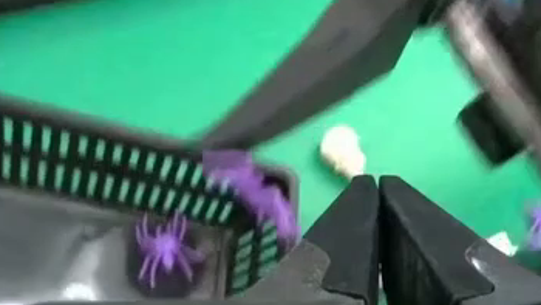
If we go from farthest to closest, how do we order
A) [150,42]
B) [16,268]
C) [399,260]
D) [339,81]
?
[150,42]
[16,268]
[339,81]
[399,260]

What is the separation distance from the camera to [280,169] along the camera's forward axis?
22.8cm

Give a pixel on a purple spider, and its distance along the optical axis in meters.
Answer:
(161,248), 0.246 meters

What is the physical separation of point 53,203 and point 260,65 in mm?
148

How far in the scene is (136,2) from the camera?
12.43 inches

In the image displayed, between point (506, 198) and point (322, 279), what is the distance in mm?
336

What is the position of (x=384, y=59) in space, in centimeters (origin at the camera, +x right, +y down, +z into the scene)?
(3.3, -2.7, 14.1)

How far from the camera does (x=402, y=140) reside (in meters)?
0.34

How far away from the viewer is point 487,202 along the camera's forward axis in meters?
0.35

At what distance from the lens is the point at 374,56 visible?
0.446 ft

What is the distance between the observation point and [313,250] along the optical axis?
7.3 centimetres

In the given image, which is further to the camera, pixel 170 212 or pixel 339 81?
pixel 170 212

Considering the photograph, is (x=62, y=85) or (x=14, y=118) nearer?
(x=14, y=118)

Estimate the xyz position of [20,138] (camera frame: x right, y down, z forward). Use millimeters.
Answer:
(-100, -6, 215)

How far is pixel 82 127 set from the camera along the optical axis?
0.21 m

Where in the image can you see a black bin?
[17, 217]

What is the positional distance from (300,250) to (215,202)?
0.578ft

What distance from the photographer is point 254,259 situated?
9.29 inches

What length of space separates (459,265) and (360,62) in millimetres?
79
